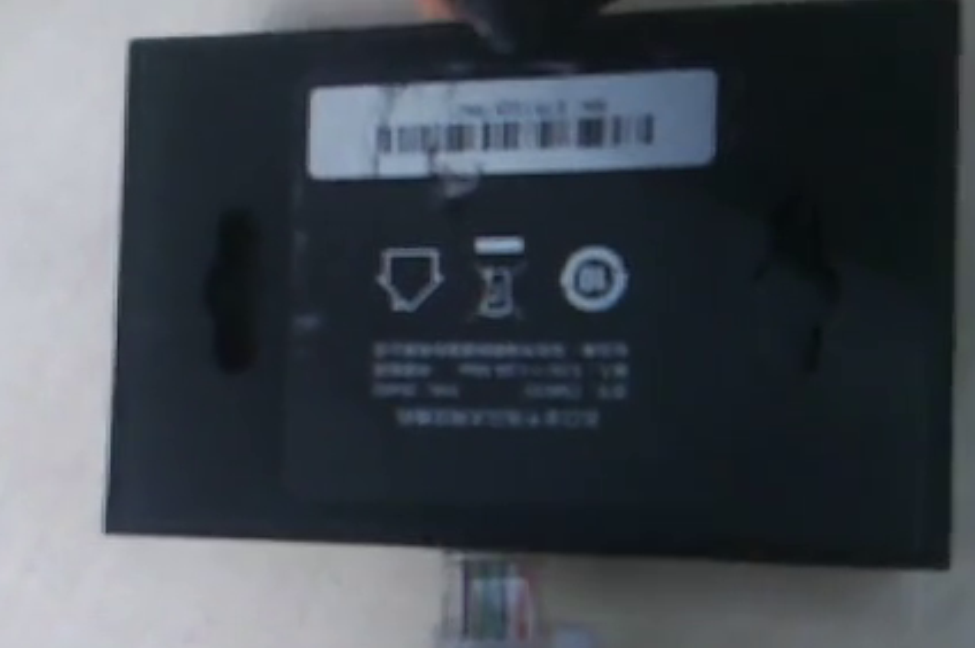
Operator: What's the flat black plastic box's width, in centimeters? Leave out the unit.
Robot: 4.7
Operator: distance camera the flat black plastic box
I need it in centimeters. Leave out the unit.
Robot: 10.7
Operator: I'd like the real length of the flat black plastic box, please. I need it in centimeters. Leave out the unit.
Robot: 8.0
